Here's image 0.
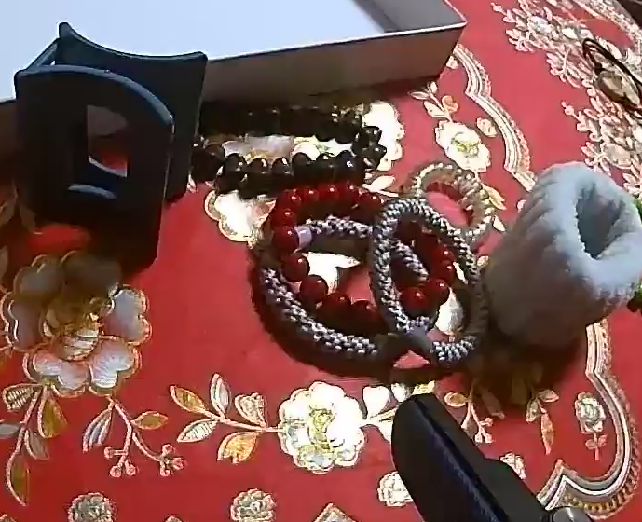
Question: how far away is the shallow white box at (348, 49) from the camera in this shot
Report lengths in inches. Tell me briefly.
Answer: It's roughly 9.3 inches from the lens.

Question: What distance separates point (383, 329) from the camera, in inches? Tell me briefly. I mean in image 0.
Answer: The camera is 7.5 inches from point (383, 329).

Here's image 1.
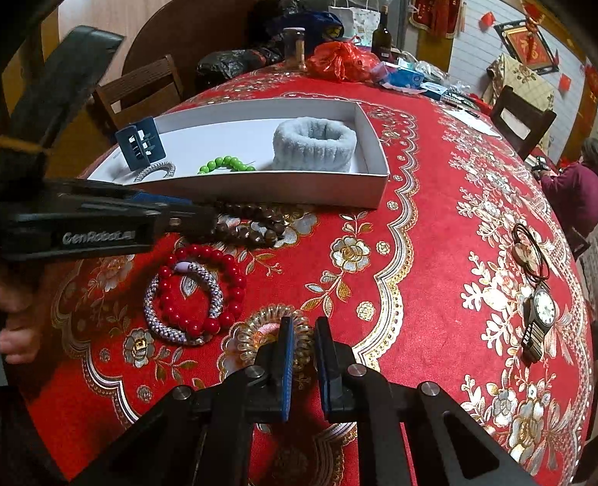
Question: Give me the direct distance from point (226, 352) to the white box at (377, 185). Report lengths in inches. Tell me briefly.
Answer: It's about 6.1 inches.

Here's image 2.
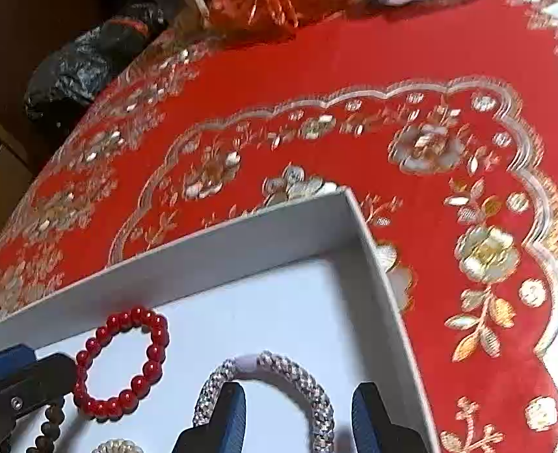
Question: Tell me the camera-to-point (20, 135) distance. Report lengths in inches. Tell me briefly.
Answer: I'd estimate 31.3 inches.

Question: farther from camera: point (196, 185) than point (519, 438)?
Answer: Yep.

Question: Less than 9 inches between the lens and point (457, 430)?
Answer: Yep.

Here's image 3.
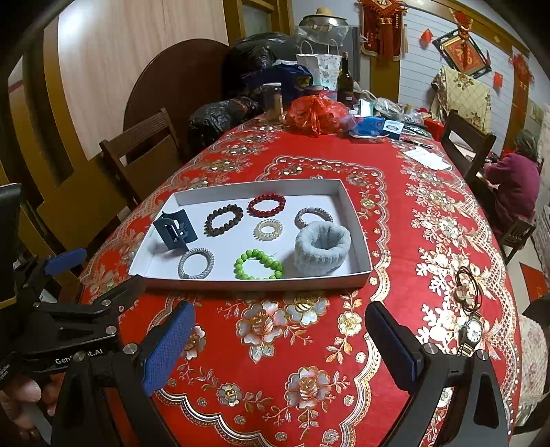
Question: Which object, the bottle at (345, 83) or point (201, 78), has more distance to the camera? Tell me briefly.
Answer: I think point (201, 78).

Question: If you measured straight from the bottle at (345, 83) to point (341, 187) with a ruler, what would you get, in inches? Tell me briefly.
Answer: Just about 28.6 inches.

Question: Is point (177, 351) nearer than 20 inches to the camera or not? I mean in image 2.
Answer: Yep.

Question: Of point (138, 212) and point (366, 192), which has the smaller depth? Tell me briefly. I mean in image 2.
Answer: That's point (366, 192).

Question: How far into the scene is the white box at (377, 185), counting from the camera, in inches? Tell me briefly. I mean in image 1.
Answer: It's roughly 6.7 inches from the lens.

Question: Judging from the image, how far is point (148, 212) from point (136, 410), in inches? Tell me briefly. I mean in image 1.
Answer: Looks like 4.5 inches.

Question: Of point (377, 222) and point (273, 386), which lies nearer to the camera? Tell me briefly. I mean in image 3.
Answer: Point (273, 386) is nearer.

